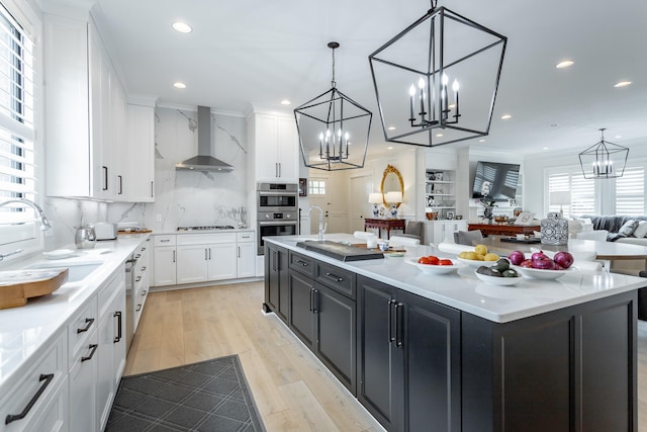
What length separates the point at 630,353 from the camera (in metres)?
1.51

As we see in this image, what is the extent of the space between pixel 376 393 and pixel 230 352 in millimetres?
1487

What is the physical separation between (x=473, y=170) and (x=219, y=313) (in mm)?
7229

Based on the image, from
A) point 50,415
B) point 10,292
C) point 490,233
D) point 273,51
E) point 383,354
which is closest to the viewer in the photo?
point 50,415

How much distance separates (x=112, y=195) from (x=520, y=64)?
4.55m

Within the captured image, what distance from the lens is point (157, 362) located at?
255 centimetres

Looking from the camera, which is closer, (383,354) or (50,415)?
(50,415)

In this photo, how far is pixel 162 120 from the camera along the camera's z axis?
491cm

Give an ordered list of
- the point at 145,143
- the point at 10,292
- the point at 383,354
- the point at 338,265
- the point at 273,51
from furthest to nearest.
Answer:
the point at 145,143 > the point at 273,51 > the point at 338,265 > the point at 383,354 > the point at 10,292

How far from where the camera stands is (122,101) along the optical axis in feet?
13.0

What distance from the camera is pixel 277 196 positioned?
514 centimetres

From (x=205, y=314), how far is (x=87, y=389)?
239 cm

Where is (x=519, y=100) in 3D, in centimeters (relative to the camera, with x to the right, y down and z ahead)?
(285, -168, 466)

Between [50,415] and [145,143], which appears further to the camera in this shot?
[145,143]

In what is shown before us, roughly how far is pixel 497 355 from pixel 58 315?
1513mm

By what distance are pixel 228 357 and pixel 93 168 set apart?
187cm

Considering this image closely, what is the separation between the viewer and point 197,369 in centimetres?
244

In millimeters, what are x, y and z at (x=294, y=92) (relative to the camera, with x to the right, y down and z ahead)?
(-390, -1670, 4324)

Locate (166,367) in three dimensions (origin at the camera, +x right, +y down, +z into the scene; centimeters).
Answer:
(-122, 117, 247)

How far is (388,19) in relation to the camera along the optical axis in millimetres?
2645

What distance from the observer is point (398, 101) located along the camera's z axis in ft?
15.6

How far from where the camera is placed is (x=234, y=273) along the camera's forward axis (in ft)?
16.3

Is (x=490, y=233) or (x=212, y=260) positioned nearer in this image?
(x=212, y=260)
